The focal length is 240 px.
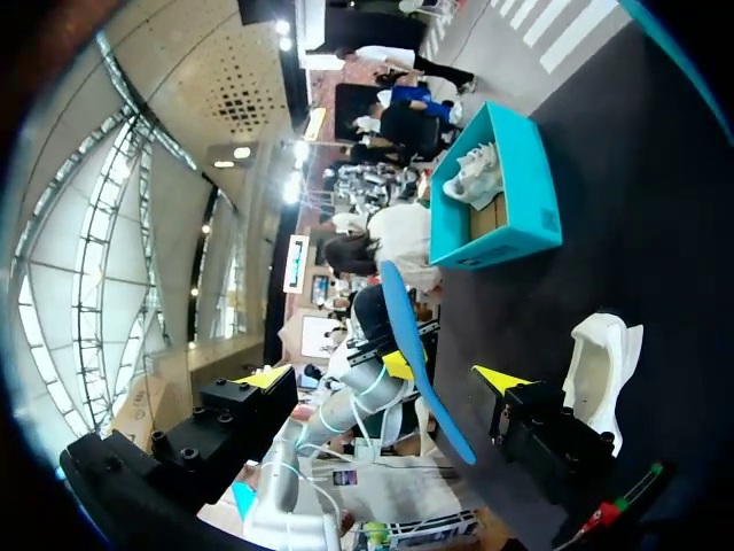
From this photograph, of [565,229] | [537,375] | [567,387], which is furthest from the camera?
[537,375]

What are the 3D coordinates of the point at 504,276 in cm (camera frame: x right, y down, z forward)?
(29.7, -1.6, 54.3)

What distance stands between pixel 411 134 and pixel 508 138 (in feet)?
7.02

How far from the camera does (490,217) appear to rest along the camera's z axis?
606mm

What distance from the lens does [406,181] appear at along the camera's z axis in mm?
4072

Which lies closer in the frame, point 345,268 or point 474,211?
point 474,211

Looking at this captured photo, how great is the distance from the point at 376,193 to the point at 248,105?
157.56 inches

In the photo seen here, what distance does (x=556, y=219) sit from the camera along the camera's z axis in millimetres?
355

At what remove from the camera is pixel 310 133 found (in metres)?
5.08

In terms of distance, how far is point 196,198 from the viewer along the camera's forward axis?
423.9 centimetres

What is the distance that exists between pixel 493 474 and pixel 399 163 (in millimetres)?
4719

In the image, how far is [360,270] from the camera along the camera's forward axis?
126.9 cm

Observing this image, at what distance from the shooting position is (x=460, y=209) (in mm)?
721

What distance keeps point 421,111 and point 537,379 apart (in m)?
2.49

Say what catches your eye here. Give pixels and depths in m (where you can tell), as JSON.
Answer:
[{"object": "shoe", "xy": [602, 363]}, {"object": "insole", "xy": [419, 363], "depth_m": 0.207}]

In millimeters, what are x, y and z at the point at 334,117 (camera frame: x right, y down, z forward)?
(-1219, -4097, 4922)

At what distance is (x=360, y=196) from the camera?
4900 millimetres

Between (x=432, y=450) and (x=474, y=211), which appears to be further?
(x=432, y=450)
